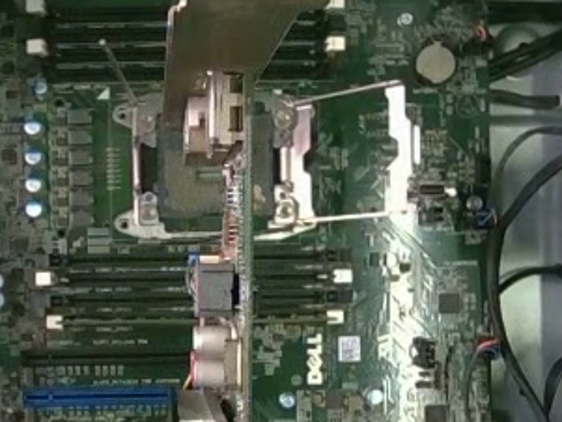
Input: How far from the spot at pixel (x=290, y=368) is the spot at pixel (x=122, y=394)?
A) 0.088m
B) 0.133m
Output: A
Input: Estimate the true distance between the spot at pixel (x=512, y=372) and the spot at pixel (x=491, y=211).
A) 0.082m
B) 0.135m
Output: A
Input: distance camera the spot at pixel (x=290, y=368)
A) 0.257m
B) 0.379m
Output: B
